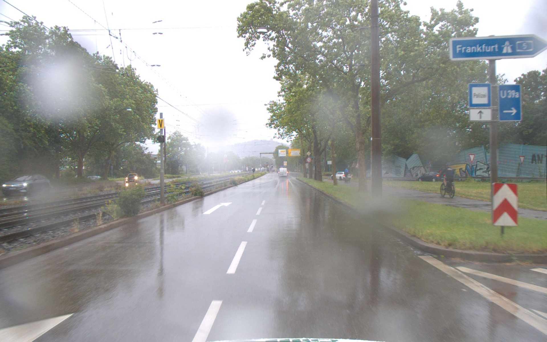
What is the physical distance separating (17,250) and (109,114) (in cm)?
5598

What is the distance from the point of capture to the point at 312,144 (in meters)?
62.6

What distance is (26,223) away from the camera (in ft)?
44.5

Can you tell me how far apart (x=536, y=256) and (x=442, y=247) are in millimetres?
1557

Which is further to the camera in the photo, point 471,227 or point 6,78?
point 6,78

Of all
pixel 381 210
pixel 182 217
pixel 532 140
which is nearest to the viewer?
pixel 381 210

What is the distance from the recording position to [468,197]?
8.74m

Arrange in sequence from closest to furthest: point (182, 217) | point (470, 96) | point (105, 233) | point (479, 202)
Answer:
point (479, 202) → point (105, 233) → point (470, 96) → point (182, 217)

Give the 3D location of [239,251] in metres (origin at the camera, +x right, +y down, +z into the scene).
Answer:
(-0.71, 1.46, 8.46)

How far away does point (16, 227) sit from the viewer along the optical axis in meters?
12.7

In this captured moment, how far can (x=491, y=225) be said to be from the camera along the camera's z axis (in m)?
8.65

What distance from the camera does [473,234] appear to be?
28.2ft

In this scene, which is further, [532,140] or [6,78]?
[532,140]

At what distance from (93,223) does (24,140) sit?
39.6 meters

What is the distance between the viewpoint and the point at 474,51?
463 inches

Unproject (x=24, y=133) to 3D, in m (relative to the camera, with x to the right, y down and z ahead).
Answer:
(-25.62, -3.30, 46.45)

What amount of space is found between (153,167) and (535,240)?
14167 mm

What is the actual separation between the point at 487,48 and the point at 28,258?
10516mm

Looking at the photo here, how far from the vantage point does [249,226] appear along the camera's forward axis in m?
12.4

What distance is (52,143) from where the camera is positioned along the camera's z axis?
2162 inches

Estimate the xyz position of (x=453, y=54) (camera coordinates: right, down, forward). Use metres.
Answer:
(4.50, -2.79, 11.81)

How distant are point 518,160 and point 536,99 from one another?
342 inches

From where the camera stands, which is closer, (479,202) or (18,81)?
(479,202)
